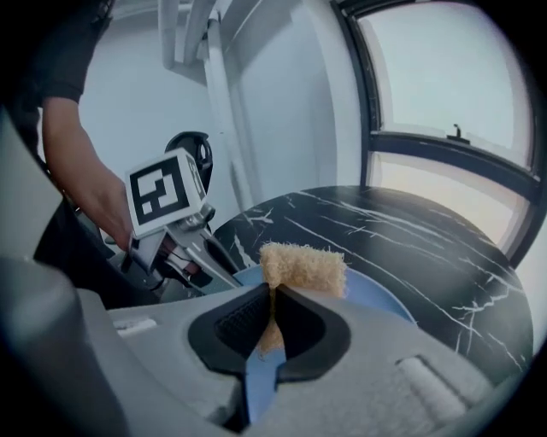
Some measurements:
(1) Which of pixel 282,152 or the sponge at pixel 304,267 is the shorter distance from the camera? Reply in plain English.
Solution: Between pixel 282,152 and the sponge at pixel 304,267, the lens is nearest to the sponge at pixel 304,267.
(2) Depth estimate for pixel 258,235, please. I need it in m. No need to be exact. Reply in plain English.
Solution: Pixel 258,235 appears at a camera distance of 0.30 meters.
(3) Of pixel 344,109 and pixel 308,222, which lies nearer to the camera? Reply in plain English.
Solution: Between pixel 344,109 and pixel 308,222, the one that comes first in depth is pixel 308,222.
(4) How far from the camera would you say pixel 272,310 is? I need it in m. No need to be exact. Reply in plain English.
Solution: From where the picture was taken, pixel 272,310 is about 0.10 meters away.
